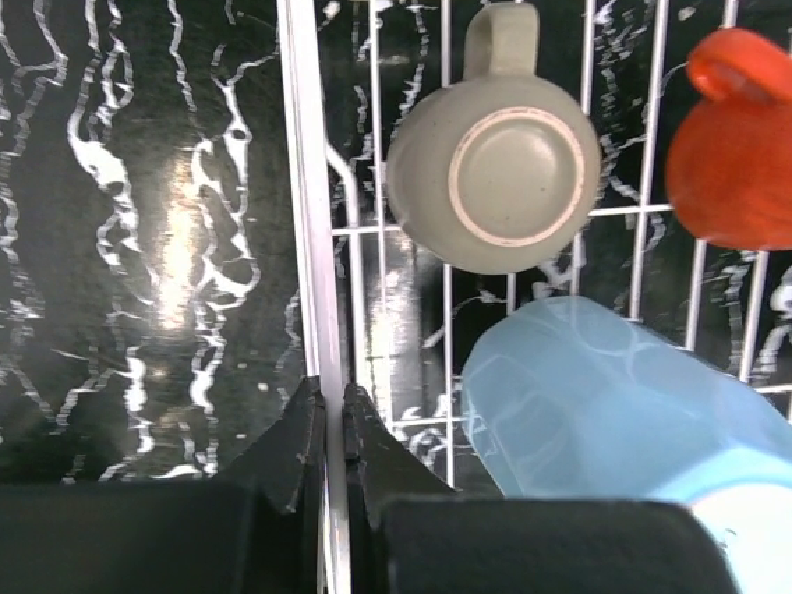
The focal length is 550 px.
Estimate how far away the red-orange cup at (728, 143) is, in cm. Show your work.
Physical span ≈ 7.4 cm
Edge pixels: (728, 29), (728, 247)
Apparent span = 247 - 29 = 218 px
Distance = focal length * physical span / apparent span = 550 * 7.4 / 218 = 18.7 cm
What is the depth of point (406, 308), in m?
0.27
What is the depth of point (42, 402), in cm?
27.2
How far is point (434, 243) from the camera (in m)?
0.17
